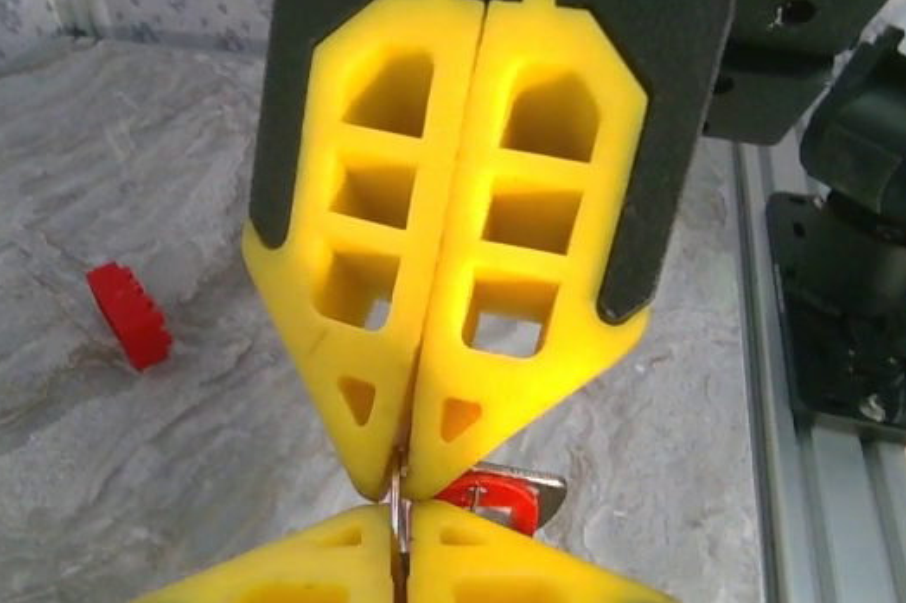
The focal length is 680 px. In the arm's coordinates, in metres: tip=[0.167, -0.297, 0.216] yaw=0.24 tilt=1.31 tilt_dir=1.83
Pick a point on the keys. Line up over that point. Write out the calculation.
Keys: at (490, 496)
Going straight down, the gripper lands at: (396, 541)
Error right in the image ≈ 0.014 m
Error up in the image ≈ 0.011 m
Image right, in the arm's axes = (cos(yaw), sin(yaw)) = (cos(0.24), sin(0.24)) = (0.971, 0.238)
Image up, in the arm's axes = (-sin(yaw), cos(yaw)) = (-0.238, 0.971)
Move = error right × image right + error up × image up = 0.014 × (0.971, 0.238) + 0.011 × (-0.238, 0.971) = (0.011, 0.014) m
Goal = tip + move = (0.167, -0.297) + (0.011, 0.014) = (0.178, -0.283) m
Distance to move = √(0.011² + 0.014²) = 0.018 m
Lined up before moving (within 0.02 m)? 0.018 < 0.02, so yes
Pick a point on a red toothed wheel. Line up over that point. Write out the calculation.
Red toothed wheel: at (128, 315)
Going straight down, the gripper lands at: (396, 541)
Error right in the image ≈ -0.155 m
Error up in the image ≈ 0.223 m
Image right, in the arm's axes = (cos(yaw), sin(yaw)) = (cos(0.24), sin(0.24)) = (0.971, 0.238)
Image up, in the arm's axes = (-sin(yaw), cos(yaw)) = (-0.238, 0.971)
Move = error right × image right + error up × image up = -0.155 × (0.971, 0.238) + 0.223 × (-0.238, 0.971) = (-0.204, 0.180) m
Goal = tip + move = (0.167, -0.297) + (-0.204, 0.180) = (-0.037, -0.117) m
Distance to move = √((-0.204)² + 0.180²) = 0.272 m
Lined up before moving (within 0.02 m)? 0.272 ≥ 0.02, so no
